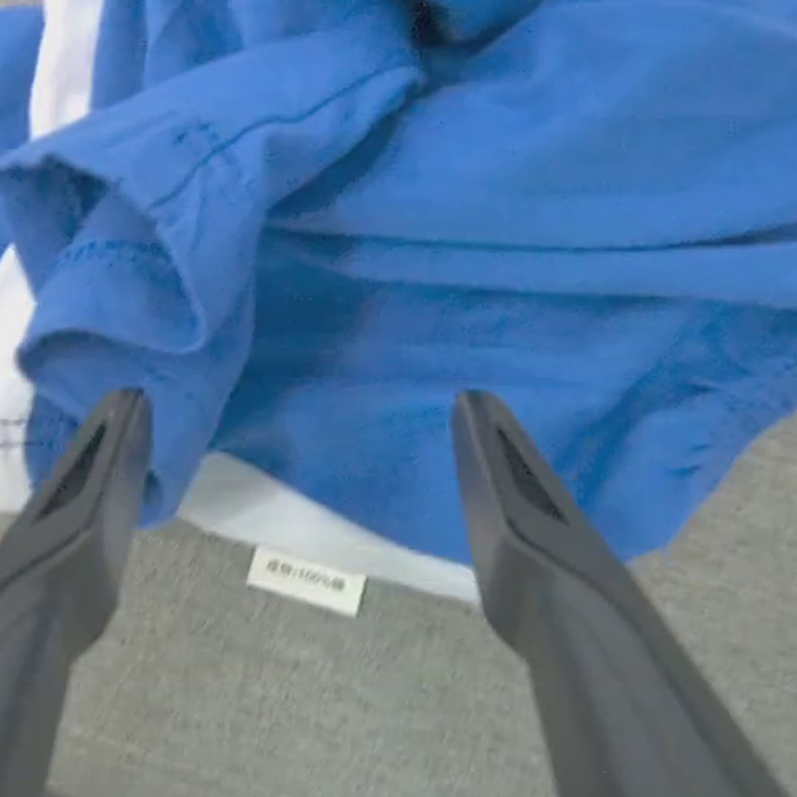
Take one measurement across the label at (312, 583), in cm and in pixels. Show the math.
Actual size ≈ 2.6 cm
Edges: (252, 566), (360, 597)
Size in pixels = sqrt((360 - 252)^2 + (597 - 566)^2) = 112 px
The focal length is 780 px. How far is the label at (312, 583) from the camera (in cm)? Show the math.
Depth = focal length * actual size / size in pixels = 780 * 2.6 / 112 = 18.1 cm
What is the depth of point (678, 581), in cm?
17.6
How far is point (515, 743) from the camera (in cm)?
17.3
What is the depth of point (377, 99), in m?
0.13
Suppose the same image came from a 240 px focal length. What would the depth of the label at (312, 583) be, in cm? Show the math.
Depth = focal length * actual size / size in pixels = 240 * 2.6 / 112 = 5.6 cm
